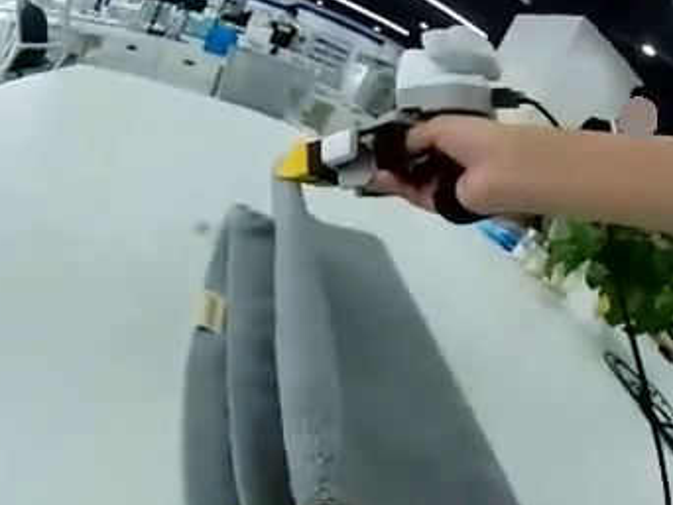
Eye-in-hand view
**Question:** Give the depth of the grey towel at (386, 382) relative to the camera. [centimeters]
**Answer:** I'd say 26.5 centimeters.

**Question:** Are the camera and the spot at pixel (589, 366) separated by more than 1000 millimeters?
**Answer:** no

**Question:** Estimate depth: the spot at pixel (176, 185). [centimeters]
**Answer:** About 41.2 centimeters.

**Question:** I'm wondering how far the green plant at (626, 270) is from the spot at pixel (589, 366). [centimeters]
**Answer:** They're about 24.5 centimeters apart.

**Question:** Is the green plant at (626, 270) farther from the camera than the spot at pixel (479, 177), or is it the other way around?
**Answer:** The green plant at (626, 270) is farther.

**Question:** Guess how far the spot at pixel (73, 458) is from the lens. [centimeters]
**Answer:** I'd say 13.0 centimeters.

